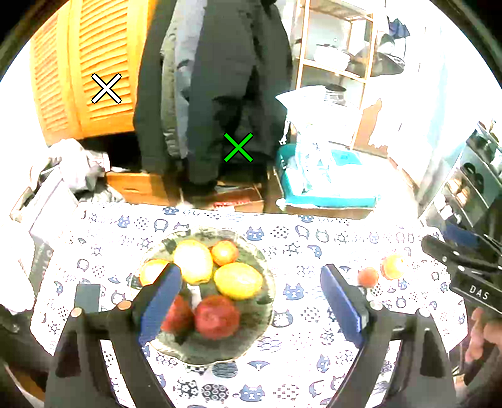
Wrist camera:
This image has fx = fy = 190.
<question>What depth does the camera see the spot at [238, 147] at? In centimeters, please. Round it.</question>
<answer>62cm</answer>
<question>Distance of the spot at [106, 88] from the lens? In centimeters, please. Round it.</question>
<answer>43cm</answer>
